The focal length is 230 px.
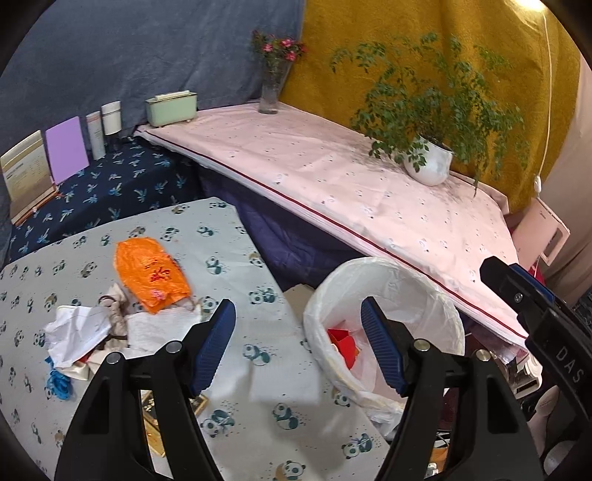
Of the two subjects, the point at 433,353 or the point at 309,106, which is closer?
the point at 433,353

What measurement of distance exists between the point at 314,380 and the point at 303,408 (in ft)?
0.120

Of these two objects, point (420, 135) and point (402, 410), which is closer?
point (402, 410)

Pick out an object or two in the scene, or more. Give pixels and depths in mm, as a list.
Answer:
- orange plastic bag [147, 273]: 247 mm
- panda-print table [228, 229]: 382 mm
- pink-clothed higher table [370, 192]: 502 mm
- flower vase [271, 89]: 884 mm
- green box [171, 108]: 629 mm
- potted plant [430, 162]: 559 mm

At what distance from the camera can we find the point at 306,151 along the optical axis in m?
0.622

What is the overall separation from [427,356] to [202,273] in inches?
11.82

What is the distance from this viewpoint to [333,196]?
421mm

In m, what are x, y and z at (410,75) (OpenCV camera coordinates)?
(0.368, -0.531, 0.523)

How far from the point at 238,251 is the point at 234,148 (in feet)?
1.025

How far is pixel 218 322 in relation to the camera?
9.2cm

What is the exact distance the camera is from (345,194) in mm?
458

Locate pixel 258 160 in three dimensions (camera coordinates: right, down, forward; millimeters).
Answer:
(-87, -179, 488)

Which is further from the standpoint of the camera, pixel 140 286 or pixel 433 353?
pixel 140 286

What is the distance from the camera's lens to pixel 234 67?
0.821 metres

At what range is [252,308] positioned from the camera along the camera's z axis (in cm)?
28.1

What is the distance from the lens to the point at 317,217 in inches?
16.17

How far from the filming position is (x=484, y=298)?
0.986ft

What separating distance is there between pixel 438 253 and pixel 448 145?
46.1 cm
